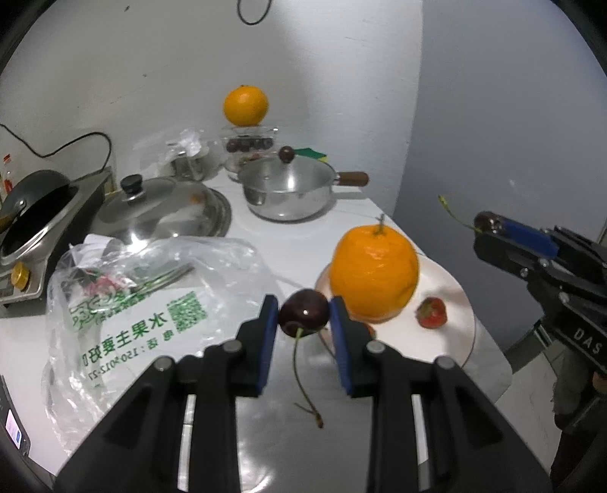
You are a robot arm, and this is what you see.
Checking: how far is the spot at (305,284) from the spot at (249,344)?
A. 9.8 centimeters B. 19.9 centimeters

B. 19.9 centimeters

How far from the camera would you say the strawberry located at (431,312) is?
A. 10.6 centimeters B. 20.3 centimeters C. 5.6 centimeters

B. 20.3 centimeters

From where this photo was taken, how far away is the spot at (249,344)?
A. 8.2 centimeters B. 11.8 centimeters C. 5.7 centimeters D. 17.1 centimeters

A. 8.2 centimeters

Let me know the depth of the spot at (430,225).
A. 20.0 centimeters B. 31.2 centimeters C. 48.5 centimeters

C. 48.5 centimeters

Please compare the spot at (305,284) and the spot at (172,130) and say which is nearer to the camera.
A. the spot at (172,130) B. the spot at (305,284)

B. the spot at (305,284)

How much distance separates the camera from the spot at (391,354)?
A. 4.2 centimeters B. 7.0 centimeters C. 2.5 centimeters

B. 7.0 centimeters

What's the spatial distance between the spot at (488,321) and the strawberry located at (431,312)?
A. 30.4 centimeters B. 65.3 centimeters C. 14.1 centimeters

A. 30.4 centimeters

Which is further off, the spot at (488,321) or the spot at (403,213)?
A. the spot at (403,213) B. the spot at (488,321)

A. the spot at (403,213)

